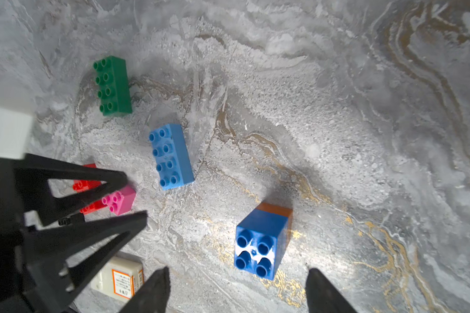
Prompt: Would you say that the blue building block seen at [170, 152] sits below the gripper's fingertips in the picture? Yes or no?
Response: No.

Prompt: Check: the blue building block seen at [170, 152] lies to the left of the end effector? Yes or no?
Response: Yes.

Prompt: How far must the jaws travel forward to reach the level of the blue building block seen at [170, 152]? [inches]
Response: Approximately 5.7 inches.

